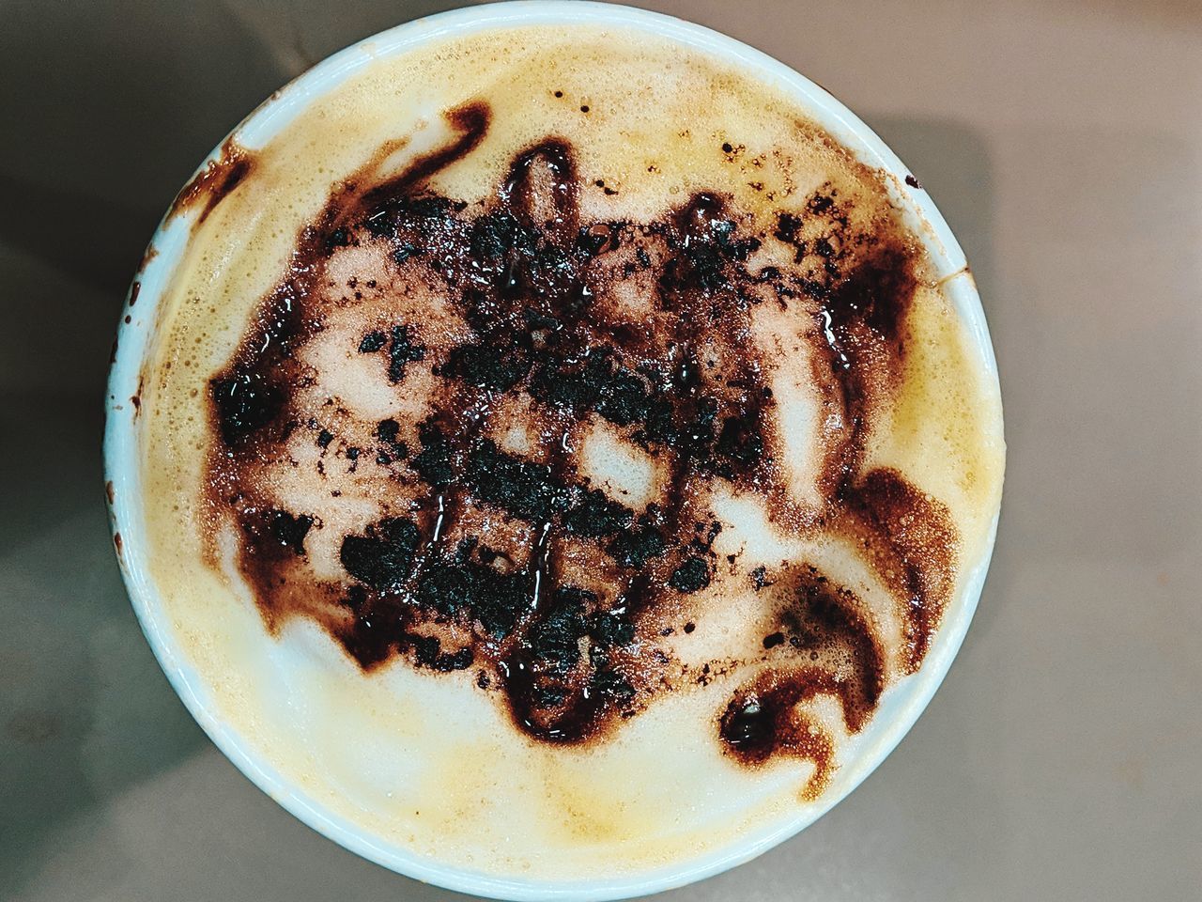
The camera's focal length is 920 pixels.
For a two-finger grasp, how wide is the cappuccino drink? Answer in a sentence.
From the image, the width of the cappuccino drink is estimated at 8.6 cm.
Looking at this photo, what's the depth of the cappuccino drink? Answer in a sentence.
The cappuccino drink lies at roughly 9.4 cm from the camera.
